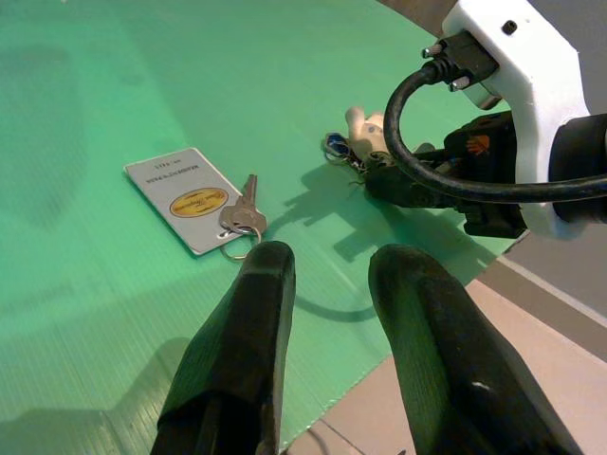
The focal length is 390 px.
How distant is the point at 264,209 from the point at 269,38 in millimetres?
217

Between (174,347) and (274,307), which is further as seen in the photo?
(174,347)

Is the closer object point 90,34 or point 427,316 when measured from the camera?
point 427,316

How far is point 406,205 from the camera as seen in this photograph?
0.231 m

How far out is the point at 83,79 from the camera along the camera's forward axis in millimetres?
263

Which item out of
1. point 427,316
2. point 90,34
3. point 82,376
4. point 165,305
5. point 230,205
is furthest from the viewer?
point 90,34

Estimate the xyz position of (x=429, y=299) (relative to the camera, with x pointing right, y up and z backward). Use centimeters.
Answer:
(2.2, -1.3, -7.1)

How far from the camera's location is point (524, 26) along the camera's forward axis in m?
0.144

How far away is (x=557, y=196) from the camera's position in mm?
123

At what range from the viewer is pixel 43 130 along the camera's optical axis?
0.225 metres

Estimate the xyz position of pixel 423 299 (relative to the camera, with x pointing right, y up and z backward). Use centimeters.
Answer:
(2.2, -1.3, -7.2)

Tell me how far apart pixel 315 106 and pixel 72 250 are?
7.83 inches

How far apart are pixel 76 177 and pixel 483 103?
20.6cm

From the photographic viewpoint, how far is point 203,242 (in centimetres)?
19.5

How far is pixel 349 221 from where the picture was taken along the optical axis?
23.2cm

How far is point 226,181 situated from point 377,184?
92mm

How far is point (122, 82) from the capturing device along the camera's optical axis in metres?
0.270

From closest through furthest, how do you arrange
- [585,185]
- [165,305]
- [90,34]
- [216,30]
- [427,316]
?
[427,316], [585,185], [165,305], [90,34], [216,30]

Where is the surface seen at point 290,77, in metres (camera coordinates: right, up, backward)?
(-0.014, 0.126, -0.324)

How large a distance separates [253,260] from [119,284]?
11.3 centimetres

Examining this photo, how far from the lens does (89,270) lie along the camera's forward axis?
6.88 inches

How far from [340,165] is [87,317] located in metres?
0.173

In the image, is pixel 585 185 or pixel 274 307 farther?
pixel 585 185
